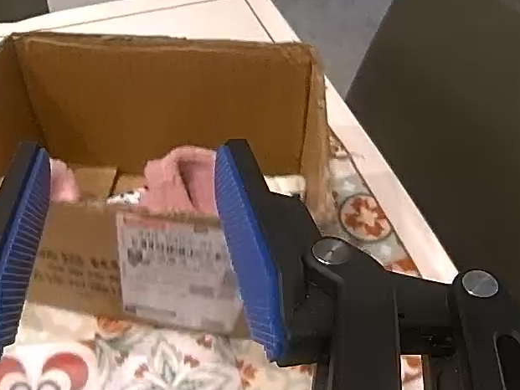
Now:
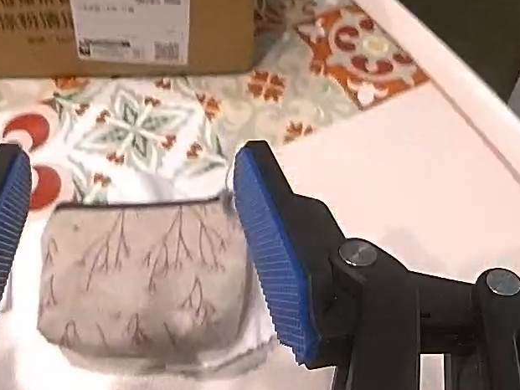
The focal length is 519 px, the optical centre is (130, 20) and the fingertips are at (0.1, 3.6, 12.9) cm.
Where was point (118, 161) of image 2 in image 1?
out of view
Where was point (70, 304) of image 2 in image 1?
out of view
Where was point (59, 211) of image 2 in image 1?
out of view
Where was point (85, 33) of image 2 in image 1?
[133, 301]
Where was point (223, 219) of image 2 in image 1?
out of view
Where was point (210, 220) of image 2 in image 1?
out of view
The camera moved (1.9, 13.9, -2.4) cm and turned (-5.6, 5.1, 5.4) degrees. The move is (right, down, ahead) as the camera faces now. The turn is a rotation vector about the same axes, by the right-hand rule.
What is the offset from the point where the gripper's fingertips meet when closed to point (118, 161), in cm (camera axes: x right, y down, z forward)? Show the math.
In image 1: out of view, so can't triangulate
Estimated depth ≈ 30.0 cm
Right of the camera ≈ -0.7 cm
Down from the camera ≈ 8.4 cm
Offset = (right, down, depth) − fingertips = (-0.7, 8.4, 30.0) − (0.1, 3.6, 12.9) = (-0.8, 4.8, 17.1) cm
If I closed now, would that point be between the fingertips? no
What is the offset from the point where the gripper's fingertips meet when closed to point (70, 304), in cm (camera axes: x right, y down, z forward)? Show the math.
In image 1: out of view, so can't triangulate
Estimated depth ≈ 20.5 cm
Right of the camera ≈ -2.7 cm
Down from the camera ≈ 12.7 cm
Offset = (right, down, depth) − fingertips = (-2.7, 12.7, 20.5) − (0.1, 3.6, 12.9) = (-2.8, 9.1, 7.6) cm
If I closed now, would that point be between the fingertips? no
